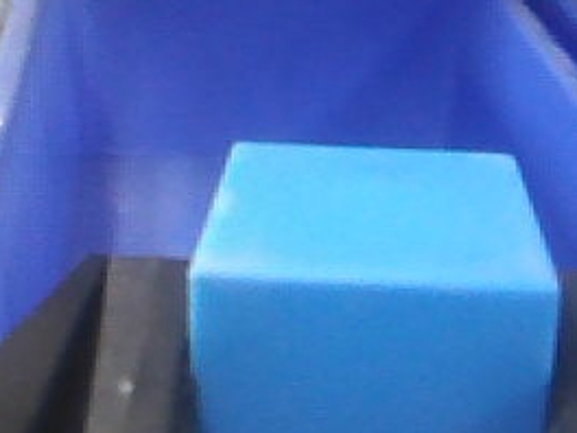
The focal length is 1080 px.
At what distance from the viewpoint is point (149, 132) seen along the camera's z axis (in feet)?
2.828

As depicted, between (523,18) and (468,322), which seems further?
(523,18)

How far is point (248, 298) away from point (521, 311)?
0.026 metres

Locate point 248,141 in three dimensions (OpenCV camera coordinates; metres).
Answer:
(-0.034, -0.061, 0.874)

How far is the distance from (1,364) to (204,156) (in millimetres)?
775

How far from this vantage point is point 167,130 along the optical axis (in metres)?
0.863

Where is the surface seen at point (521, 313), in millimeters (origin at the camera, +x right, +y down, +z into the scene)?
(22, 9, 104)

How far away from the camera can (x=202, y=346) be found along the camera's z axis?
4.19 inches

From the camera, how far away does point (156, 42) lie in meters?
0.826

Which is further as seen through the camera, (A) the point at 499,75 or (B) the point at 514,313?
(A) the point at 499,75

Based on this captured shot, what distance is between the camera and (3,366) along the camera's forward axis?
98 mm

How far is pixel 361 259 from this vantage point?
10.6cm

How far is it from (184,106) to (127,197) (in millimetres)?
91

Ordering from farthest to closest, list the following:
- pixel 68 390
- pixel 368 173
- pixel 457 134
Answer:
pixel 457 134
pixel 368 173
pixel 68 390

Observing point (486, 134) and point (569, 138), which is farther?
point (486, 134)

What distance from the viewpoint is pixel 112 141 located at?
862 millimetres

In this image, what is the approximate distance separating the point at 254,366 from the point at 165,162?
759 mm

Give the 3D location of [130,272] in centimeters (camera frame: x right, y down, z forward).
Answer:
(-1.6, 0.6, 11.4)

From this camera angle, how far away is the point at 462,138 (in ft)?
2.780

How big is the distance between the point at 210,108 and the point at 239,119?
2.5 cm

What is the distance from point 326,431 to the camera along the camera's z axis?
0.363ft

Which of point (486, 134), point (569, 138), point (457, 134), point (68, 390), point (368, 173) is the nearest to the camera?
point (68, 390)

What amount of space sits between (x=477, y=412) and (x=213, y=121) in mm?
764
